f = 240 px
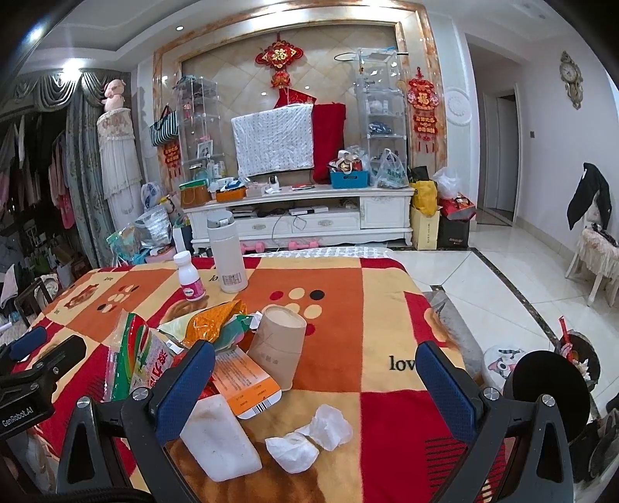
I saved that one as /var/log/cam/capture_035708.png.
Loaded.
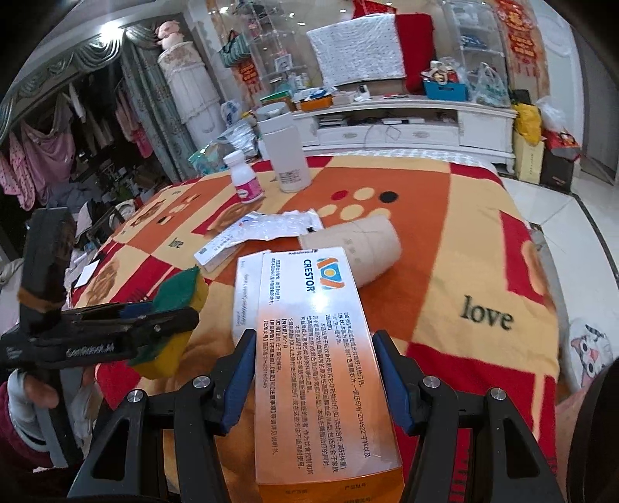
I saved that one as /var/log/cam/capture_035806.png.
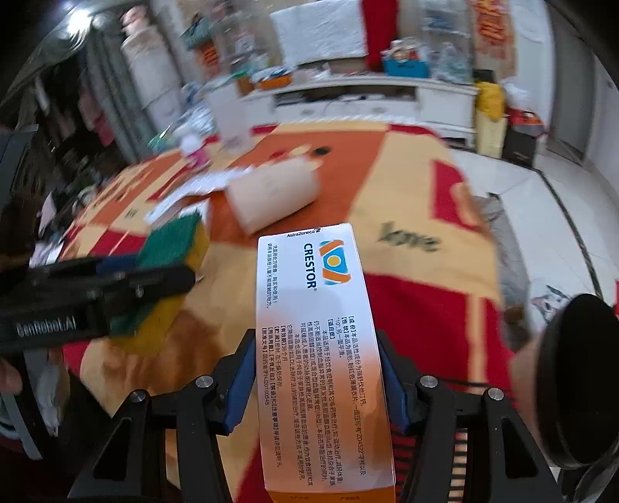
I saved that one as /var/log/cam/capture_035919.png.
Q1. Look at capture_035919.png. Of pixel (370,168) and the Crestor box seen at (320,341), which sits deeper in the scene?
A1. pixel (370,168)

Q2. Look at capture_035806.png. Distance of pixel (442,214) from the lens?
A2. 0.28 meters

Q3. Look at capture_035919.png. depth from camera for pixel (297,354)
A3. 0.10 meters

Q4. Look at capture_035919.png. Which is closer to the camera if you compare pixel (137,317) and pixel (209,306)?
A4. pixel (137,317)

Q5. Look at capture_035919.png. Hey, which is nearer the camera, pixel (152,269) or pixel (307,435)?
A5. pixel (307,435)

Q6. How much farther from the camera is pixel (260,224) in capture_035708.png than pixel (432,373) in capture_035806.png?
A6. 1.74 meters

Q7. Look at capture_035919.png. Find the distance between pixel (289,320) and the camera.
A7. 0.11 meters

